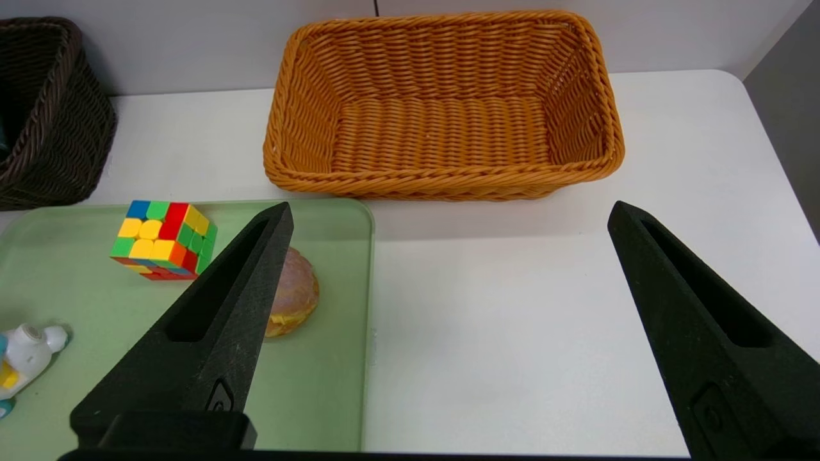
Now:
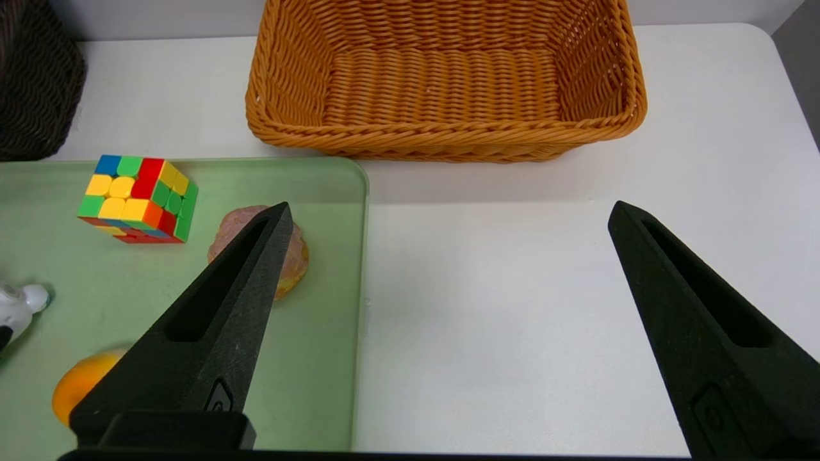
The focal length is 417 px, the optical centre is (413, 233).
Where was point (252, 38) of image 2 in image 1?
[269, 92]
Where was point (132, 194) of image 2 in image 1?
[159, 236]
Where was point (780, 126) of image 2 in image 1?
[754, 162]
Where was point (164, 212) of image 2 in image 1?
[187, 252]
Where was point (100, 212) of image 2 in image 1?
[130, 253]
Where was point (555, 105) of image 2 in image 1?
[544, 147]
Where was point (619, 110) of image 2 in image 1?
[600, 153]
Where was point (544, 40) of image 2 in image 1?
[533, 88]
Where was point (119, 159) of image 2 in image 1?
[148, 203]
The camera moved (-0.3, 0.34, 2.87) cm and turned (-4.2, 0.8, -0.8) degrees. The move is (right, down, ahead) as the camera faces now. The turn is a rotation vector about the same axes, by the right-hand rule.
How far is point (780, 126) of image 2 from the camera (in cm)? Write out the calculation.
Same point in image 1: (754, 162)
Lens distortion: small
With the camera's turn undone = (754, 162) rotated by (4.2, -0.8, 0.8) degrees = (751, 136)
Disparity in x = 751 - 780 = -29 px
Pixels from centre = 751 - 413 = 338 px
Depth = (focal length * move right - pixels from centre * move ahead) / disparity = (417 * (-0.3) - 338 * 2.87) / (-29) = (-125.1 - 970.06) / (-29) = -1095.16 / (-29) = 37.8 cm
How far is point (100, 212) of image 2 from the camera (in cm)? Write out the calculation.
Same point in image 1: (130, 253)
Lens distortion: small
With the camera's turn undone = (130, 253) rotated by (4.2, -0.8, 0.8) degrees = (122, 218)
Disparity in x = 122 - 100 = 22 px
Pixels from centre = 122 - 413 = -291 px
Depth = (focal length * move right - pixels from centre * move ahead) / disparity = (417 * (-0.3) - (-291) * 2.87) / 22 = (-125.1 - (-835.17)) / 22 = 710.07 / 22 = 32.3 cm
